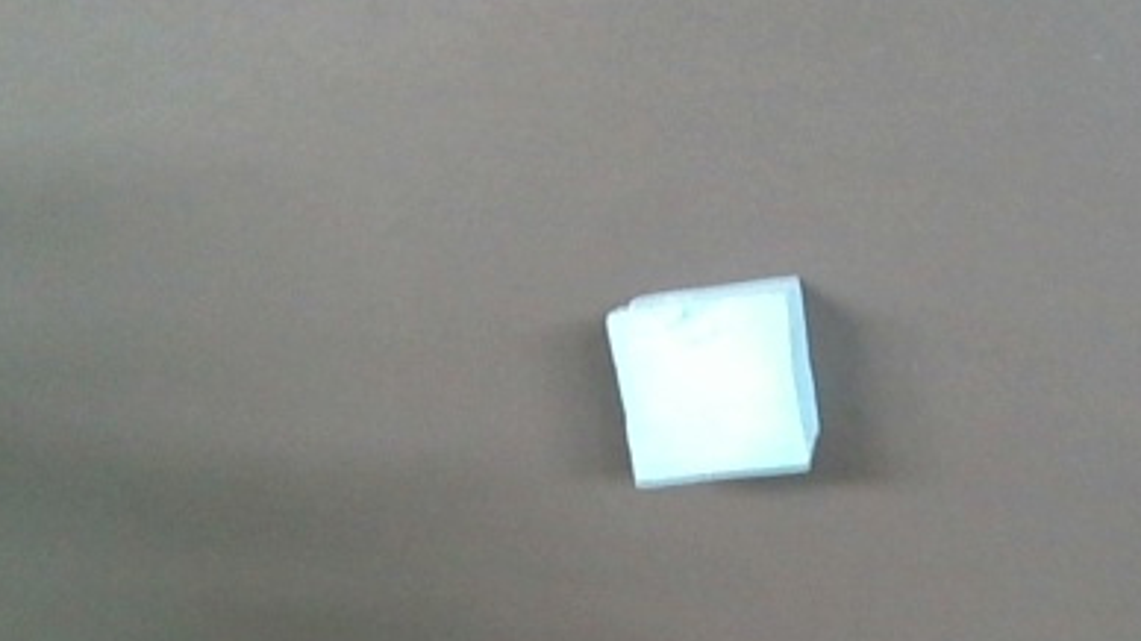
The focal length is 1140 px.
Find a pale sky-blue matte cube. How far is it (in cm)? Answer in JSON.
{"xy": [713, 357], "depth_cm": 36.8}
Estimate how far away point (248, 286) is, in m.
0.45
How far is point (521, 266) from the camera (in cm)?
43.3
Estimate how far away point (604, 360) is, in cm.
43.8
